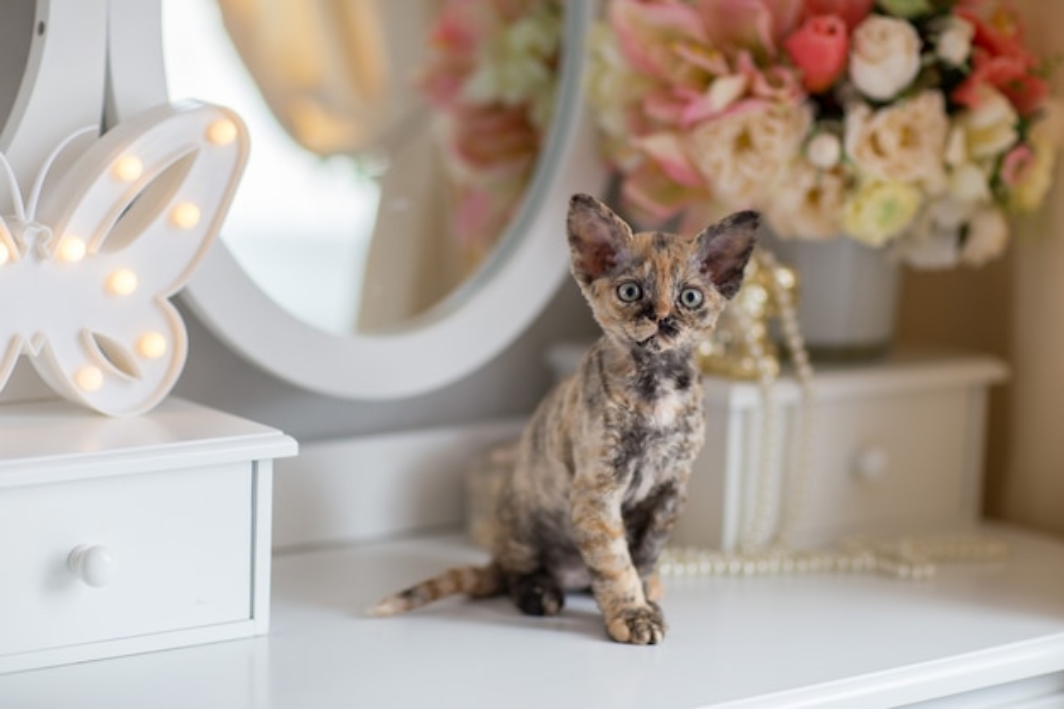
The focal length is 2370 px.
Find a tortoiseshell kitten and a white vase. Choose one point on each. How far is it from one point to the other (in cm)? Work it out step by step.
Tortoiseshell kitten: pixel (609, 429), depth ≈ 118.3 cm
White vase: pixel (842, 294), depth ≈ 141.5 cm
Gap in the image plane ≈ 16.4 cm
Depth gap = 141.5 - 118.3 = 23.2 cm
Distance = √(gap in the image plane² + depth gap²) = √(16.4² + 23.2²) = 28.4 cm
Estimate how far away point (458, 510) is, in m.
1.415
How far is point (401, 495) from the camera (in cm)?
138.9
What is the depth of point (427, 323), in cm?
136.7
